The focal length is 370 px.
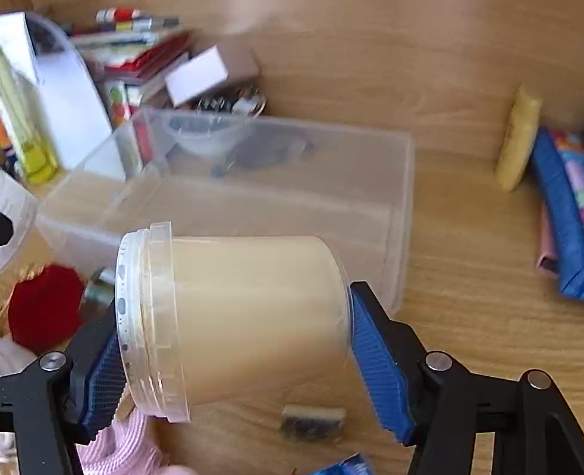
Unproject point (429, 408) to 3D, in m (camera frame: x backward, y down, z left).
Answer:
(-0.071, 0.038, -0.031)

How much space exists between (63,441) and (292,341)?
0.225 feet

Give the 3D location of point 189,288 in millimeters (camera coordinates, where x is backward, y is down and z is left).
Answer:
(-100, 15, 29)

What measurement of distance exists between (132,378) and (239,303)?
0.125 ft

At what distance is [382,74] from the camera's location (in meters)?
0.339

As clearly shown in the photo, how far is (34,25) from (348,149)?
0.302 metres

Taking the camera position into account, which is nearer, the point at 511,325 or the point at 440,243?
the point at 511,325

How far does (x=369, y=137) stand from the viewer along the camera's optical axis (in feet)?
0.916

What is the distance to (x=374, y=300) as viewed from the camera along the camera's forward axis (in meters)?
0.109

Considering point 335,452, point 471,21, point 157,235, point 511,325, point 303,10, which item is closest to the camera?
point 157,235

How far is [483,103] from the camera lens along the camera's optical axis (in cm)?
32.4

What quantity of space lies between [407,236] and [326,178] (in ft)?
0.441

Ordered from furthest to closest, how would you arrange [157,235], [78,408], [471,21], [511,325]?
[471,21] > [511,325] > [157,235] > [78,408]

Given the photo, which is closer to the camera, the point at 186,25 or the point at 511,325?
the point at 511,325

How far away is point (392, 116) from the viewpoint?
14.49 inches

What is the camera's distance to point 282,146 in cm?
31.0

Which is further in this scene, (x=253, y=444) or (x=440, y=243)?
(x=440, y=243)

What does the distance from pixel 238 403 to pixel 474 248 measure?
21.9 cm

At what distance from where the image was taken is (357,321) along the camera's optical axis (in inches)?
4.31

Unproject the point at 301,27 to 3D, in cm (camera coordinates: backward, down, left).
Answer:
(-32.7, -20.9, -1.5)

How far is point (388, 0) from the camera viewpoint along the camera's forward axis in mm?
283

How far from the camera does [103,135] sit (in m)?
0.336

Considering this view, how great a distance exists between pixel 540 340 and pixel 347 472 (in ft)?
0.549
